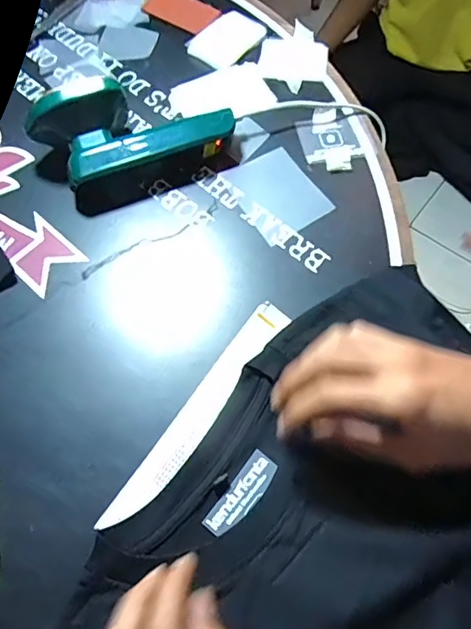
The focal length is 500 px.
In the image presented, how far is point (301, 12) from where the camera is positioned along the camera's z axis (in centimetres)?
151.3

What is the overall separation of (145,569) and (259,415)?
5.16 inches

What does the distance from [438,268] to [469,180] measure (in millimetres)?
201

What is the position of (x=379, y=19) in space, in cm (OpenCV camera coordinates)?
(33.1, -67.9, 114.6)

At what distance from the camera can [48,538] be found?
35.7 centimetres

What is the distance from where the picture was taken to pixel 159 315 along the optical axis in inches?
16.88

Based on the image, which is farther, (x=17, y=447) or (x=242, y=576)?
(x=17, y=447)

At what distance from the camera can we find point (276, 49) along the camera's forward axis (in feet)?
1.862

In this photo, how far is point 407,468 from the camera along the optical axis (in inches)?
12.67

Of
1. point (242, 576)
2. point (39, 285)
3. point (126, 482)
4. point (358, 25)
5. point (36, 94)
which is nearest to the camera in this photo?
point (242, 576)

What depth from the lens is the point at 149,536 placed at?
0.346 metres

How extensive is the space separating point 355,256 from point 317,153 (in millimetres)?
124

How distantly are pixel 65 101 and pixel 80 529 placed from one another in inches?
14.22

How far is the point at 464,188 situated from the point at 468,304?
26.2 cm

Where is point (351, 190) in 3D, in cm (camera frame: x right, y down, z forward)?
(11.3, -12.1, 48.8)

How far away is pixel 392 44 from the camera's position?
110.2 centimetres

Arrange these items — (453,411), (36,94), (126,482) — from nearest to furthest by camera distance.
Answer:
1. (453,411)
2. (126,482)
3. (36,94)

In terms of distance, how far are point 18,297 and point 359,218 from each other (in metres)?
0.320

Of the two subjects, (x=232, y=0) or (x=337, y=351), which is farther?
(x=232, y=0)

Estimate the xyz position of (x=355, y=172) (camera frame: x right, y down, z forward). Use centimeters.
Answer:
(12.0, -14.1, 49.6)

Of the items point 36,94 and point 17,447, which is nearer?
point 17,447

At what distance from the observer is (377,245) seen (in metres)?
0.460

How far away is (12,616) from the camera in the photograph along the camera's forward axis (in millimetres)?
341
